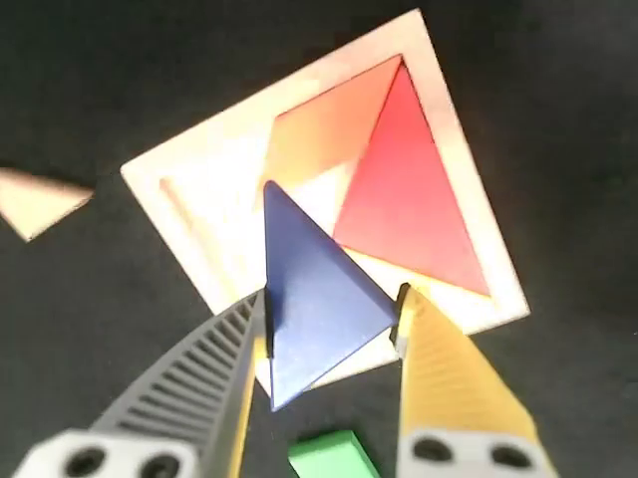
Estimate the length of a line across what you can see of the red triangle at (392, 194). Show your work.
Real size ~ 4.2 cm
Endpoints: (340, 214), (446, 174)
Size in pixels = sqrt((446 - 340)**2 + (214 - 174)**2) = 113 px
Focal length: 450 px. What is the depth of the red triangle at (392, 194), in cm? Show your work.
Distance = focal length * real size / size in pixels = 450 * 4.2 / 113 = 16.7 cm
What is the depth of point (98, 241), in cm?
20.0
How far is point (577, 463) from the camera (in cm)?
22.6
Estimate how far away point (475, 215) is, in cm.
17.2
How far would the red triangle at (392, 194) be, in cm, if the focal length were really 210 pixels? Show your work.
Distance = focal length * real size / size in pixels = 210 * 4.2 / 113 = 7.8 cm
